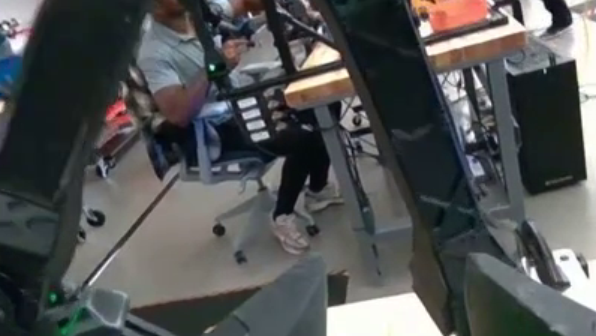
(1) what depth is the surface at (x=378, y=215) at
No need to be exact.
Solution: approx. 202cm
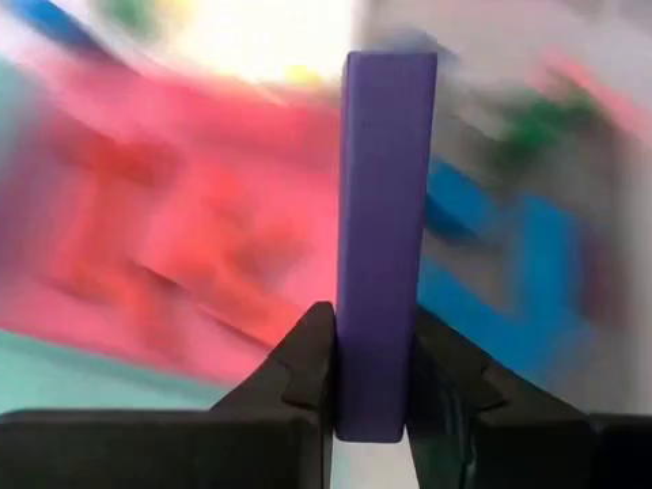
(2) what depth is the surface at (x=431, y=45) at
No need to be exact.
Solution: approx. 41cm
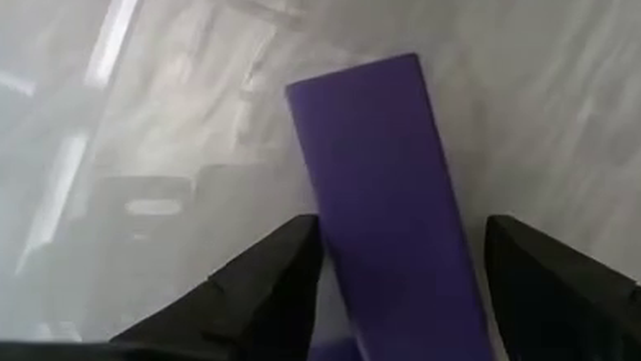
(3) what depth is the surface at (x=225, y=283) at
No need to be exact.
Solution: approx. 8cm
